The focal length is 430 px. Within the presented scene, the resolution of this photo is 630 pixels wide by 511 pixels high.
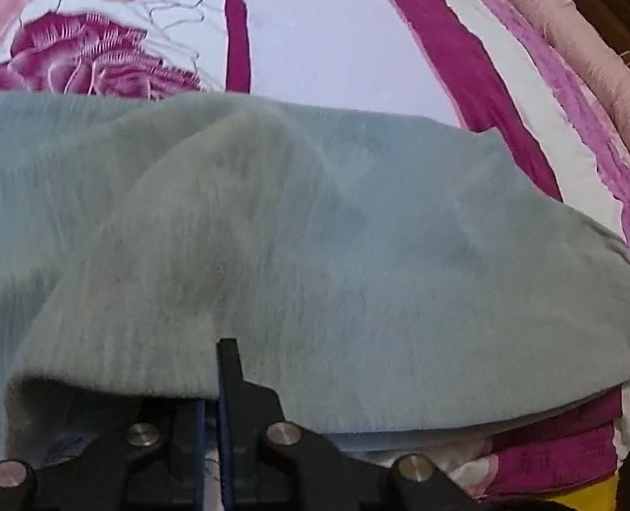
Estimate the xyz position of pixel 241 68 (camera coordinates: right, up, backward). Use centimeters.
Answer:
(-3.9, 11.0, -23.0)

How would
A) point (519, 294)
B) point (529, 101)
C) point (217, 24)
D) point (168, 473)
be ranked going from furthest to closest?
point (529, 101), point (519, 294), point (217, 24), point (168, 473)

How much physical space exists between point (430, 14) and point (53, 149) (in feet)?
1.736

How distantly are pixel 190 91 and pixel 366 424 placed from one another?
17.7 cm

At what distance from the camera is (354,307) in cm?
19.4

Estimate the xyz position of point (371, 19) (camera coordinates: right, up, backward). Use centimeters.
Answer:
(6.7, 22.6, -36.7)

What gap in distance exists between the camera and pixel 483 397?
0.224 metres

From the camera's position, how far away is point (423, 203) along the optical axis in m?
0.252

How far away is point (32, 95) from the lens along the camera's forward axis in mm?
148

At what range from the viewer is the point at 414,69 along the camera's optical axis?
0.353m

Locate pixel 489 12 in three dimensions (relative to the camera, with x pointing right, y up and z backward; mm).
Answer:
(429, 520, -783)

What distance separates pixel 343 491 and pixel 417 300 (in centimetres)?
16.3

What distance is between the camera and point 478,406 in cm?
21.9

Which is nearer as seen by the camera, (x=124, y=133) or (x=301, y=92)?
(x=124, y=133)

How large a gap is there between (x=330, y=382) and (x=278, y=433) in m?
0.098

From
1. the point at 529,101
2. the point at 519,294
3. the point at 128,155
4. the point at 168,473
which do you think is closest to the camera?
the point at 168,473

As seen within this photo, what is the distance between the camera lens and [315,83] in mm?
261

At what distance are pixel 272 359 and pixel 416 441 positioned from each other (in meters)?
0.096

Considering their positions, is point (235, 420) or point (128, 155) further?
point (128, 155)

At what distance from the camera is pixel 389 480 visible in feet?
0.240

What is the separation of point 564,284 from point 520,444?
14.5cm

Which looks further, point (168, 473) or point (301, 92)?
point (301, 92)

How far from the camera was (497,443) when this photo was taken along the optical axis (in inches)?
9.74
